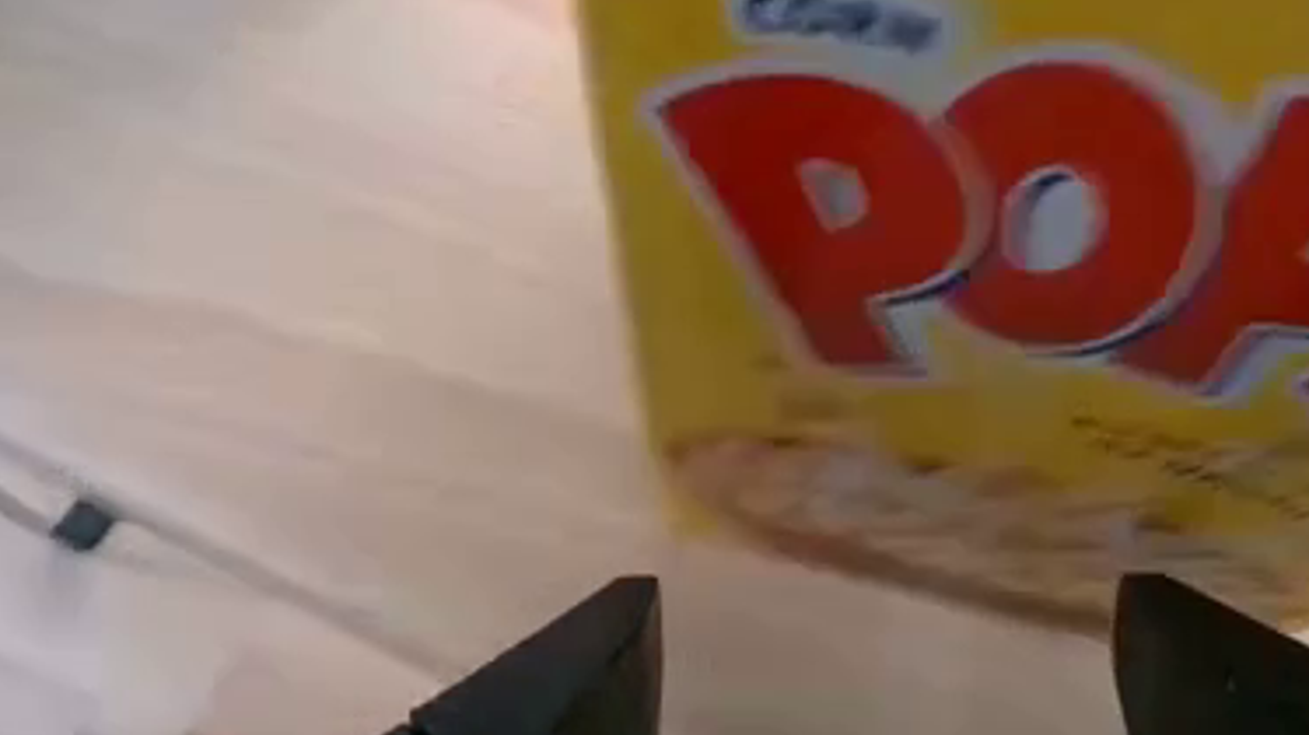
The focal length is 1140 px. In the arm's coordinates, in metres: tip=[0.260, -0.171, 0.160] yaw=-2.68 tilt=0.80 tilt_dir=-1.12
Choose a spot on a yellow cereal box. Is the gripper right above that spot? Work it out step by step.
Yellow cereal box: pixel (1251, 155)
Where the gripper would land: (881, 678)
Gap right in the picture ≈ 0.013 m
Gap up in the picture ≈ 0.009 m
Picture right, in the arm's axes = (cos(yaw), sin(yaw)) = (cos(-2.68), sin(-2.68)) = (-0.895, -0.445)
Picture up, in the arm's axes = (-sin(yaw), cos(yaw)) = (0.445, -0.895)
Move = gap right * picture right + gap up * picture up = 0.013 * (-0.895, -0.445) + 0.009 * (0.445, -0.895) = (-0.008, -0.014) m
Goal = tip + move = (0.260, -0.171) + (-0.008, -0.014) = (0.252, -0.185) m
Length of the move = sqrt((-0.008)^2 + (-0.014)^2) = 0.016 m
Lined up (within 0.02 m)? 0.016 < 0.02, so yes
